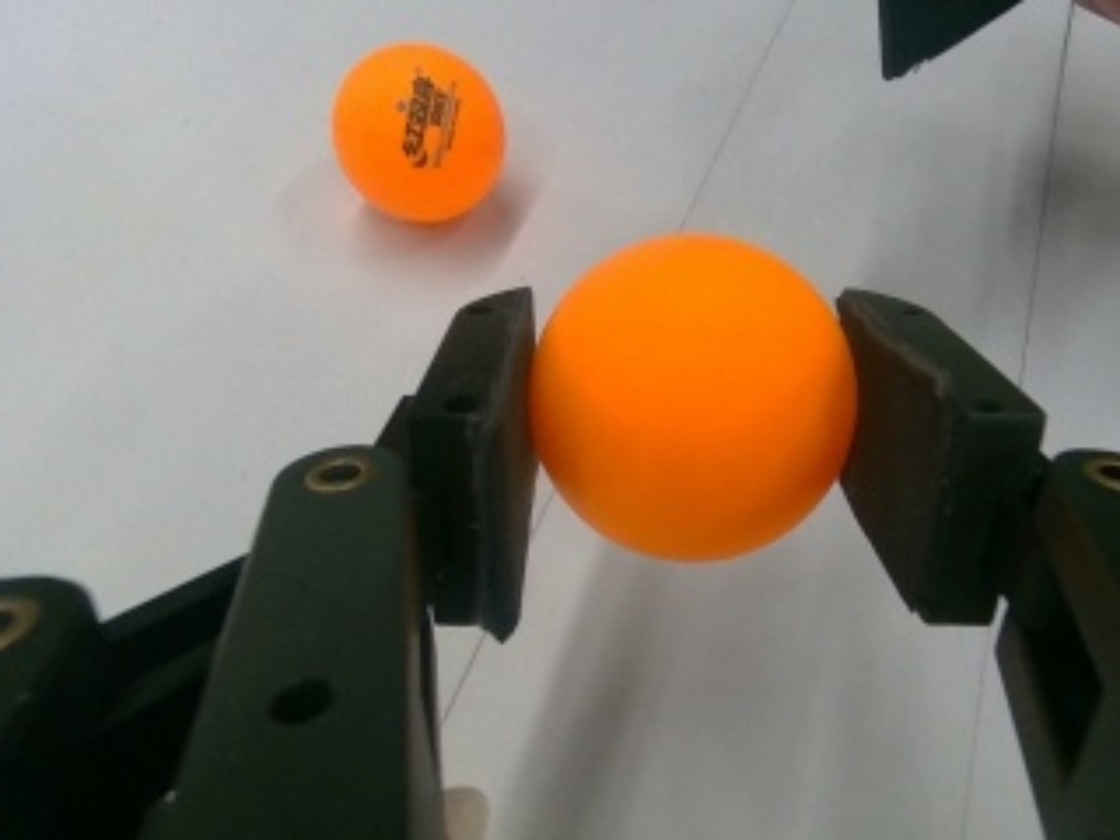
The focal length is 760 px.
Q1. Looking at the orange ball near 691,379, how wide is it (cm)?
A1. 3.4

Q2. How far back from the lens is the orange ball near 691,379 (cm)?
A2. 7.1

